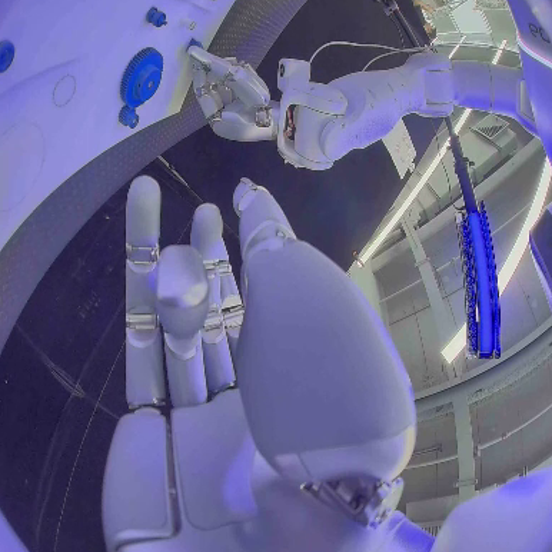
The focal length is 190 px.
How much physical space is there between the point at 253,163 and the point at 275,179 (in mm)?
143

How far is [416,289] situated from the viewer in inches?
95.83

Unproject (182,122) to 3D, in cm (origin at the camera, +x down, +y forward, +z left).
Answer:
(-27.6, 34.9, 21.0)

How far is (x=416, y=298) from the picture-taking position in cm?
240.3

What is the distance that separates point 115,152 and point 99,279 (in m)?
0.58

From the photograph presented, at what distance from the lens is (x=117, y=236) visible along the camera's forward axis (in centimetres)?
64.7

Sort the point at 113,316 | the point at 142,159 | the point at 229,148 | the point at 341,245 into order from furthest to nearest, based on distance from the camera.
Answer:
the point at 341,245 > the point at 229,148 > the point at 113,316 > the point at 142,159

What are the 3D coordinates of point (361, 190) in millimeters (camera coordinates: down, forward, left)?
(-432, 1118, -545)

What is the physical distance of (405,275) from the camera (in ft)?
8.55

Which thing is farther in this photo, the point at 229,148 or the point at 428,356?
the point at 428,356

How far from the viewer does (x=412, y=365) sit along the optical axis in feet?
7.18

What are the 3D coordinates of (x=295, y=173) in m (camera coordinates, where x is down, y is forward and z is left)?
(-0.471, 1.048, -0.113)

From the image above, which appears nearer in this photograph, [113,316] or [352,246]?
[113,316]

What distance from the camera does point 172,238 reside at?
82.1 cm

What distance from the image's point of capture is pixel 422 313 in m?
2.29

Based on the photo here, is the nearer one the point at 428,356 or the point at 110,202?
the point at 110,202

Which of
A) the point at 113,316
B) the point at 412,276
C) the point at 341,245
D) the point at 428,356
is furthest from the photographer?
the point at 412,276

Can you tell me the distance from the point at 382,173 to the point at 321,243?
559 mm

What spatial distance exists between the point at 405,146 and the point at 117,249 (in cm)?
165.0

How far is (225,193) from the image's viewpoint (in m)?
1.03

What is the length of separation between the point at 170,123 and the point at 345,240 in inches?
46.51

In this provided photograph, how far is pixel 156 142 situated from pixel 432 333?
122.10 inches

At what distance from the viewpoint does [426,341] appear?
83.92 inches
